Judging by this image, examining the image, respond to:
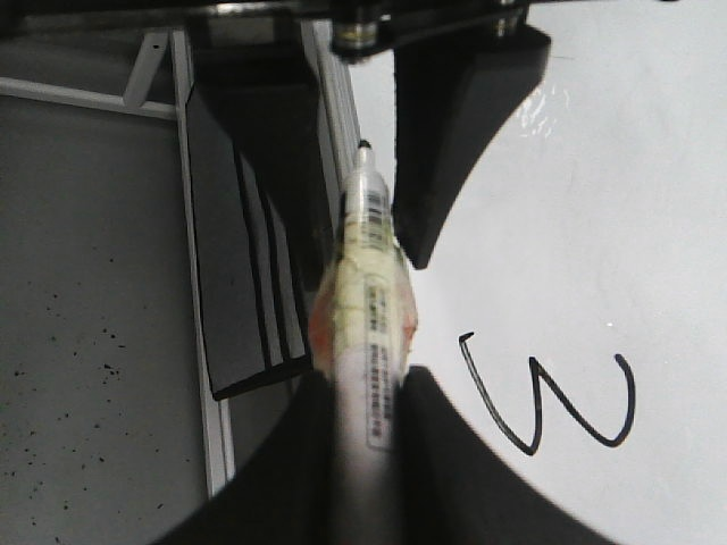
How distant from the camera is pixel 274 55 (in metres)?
0.106

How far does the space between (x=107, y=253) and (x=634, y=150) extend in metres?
1.002

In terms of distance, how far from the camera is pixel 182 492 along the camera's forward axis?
3.311 ft

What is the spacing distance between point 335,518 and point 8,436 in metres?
1.009

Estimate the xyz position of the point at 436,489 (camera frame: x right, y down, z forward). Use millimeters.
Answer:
(9, 30, 73)

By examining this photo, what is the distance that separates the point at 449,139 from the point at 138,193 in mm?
1112

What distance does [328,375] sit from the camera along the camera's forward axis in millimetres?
115

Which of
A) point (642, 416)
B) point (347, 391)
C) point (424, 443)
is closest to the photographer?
point (424, 443)

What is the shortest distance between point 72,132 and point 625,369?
112.3cm

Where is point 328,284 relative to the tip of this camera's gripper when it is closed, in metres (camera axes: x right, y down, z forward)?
(-0.010, -0.026, 0.019)

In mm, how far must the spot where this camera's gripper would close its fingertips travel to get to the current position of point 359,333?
17

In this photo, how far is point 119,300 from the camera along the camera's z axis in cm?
105.0

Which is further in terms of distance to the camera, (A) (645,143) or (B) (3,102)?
(B) (3,102)

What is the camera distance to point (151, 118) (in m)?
1.186

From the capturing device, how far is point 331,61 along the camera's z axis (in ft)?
1.215

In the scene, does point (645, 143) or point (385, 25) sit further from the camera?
point (645, 143)

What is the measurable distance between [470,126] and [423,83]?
0.057 ft

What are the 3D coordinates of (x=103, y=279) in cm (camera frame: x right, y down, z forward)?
(-49.4, 3.6, 104.6)

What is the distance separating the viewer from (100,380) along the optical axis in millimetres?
990

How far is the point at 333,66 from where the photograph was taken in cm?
36.9

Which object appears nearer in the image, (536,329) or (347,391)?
(347,391)

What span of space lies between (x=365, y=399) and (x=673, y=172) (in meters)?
0.238

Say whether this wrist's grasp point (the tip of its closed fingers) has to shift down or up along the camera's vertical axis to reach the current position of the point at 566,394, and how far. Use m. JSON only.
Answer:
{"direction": "down", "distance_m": 0.035}

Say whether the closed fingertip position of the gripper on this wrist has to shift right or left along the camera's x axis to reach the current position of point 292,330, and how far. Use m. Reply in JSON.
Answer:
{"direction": "left", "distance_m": 0.065}

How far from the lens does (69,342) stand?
984 mm

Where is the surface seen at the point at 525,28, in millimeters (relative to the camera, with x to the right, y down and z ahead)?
(32, -48, 115)

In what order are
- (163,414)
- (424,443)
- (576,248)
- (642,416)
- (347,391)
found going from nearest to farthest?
(424,443) < (347,391) < (642,416) < (576,248) < (163,414)
